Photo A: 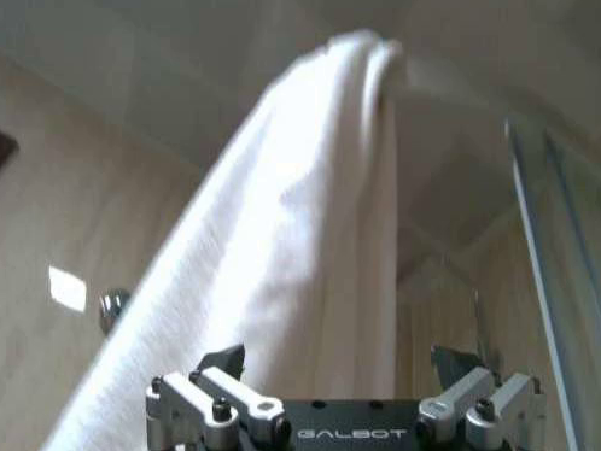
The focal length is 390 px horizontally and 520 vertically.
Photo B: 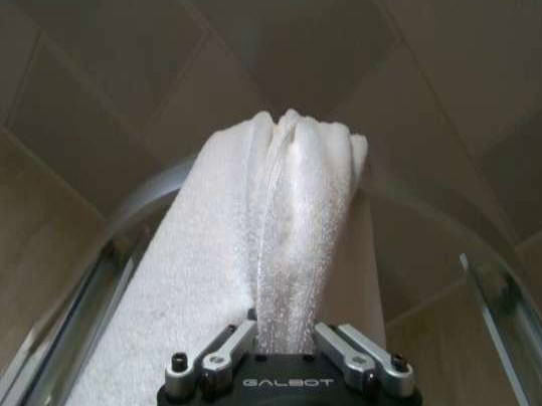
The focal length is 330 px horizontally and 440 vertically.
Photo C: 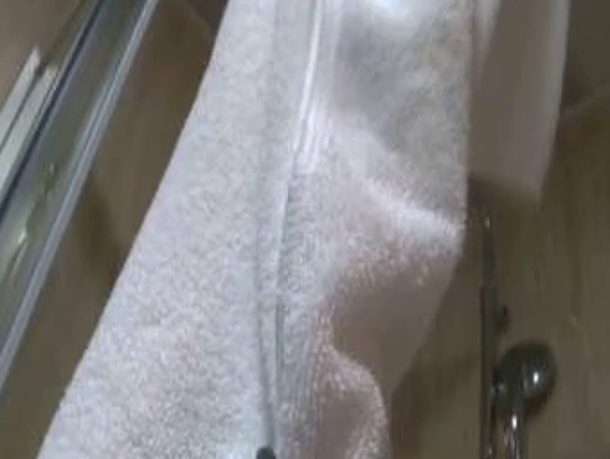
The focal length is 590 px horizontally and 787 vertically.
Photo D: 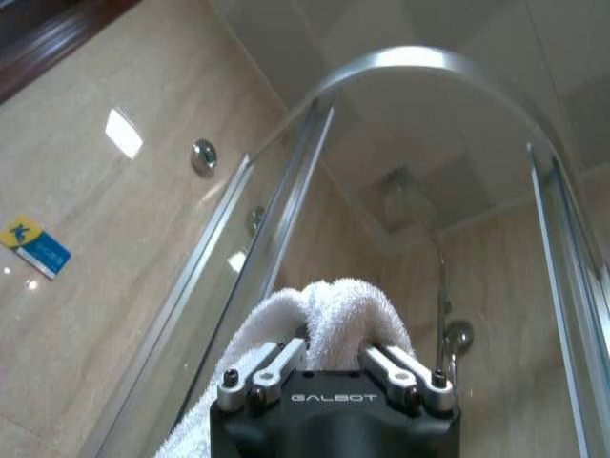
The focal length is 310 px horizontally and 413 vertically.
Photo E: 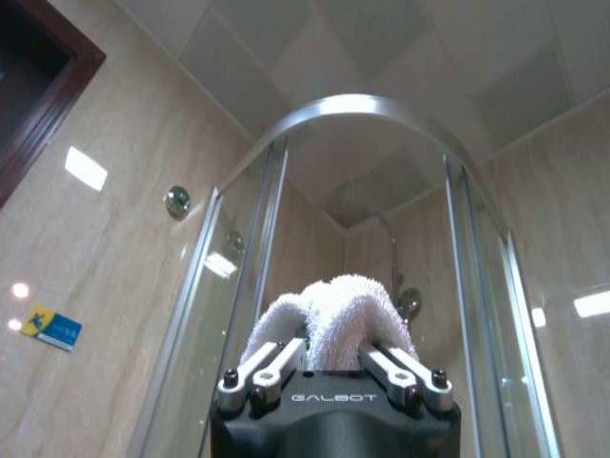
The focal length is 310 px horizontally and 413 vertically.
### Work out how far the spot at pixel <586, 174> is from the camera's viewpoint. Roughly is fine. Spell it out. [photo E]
one hundred ten centimetres

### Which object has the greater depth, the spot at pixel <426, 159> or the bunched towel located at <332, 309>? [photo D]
the spot at pixel <426, 159>

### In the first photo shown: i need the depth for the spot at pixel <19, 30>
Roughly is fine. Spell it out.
one hundred nineteen centimetres

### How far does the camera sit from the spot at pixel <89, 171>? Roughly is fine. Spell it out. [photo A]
one hundred twenty-one centimetres

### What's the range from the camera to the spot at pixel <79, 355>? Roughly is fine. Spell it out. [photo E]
eighty-eight centimetres

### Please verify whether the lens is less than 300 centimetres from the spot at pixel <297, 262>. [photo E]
yes

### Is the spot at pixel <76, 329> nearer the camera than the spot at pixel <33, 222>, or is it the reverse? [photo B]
the spot at pixel <76, 329>

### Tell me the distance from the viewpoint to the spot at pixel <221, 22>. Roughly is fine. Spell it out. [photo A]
one hundred six centimetres

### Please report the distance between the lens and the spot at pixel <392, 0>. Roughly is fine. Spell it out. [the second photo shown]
sixty-eight centimetres

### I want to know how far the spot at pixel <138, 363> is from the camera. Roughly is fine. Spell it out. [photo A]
thirty-four centimetres

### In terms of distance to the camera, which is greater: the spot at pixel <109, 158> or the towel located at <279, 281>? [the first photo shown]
the spot at pixel <109, 158>

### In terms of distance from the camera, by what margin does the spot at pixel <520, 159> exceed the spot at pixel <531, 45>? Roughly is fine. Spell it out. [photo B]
eleven centimetres

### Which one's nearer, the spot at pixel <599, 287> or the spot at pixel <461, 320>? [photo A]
the spot at pixel <599, 287>

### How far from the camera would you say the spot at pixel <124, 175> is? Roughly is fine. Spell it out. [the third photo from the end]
one hundred ten centimetres

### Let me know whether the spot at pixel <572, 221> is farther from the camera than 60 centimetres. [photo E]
yes

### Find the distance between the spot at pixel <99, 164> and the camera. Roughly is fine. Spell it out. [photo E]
one hundred five centimetres

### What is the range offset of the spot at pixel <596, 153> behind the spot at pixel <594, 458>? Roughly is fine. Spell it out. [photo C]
twenty-five centimetres

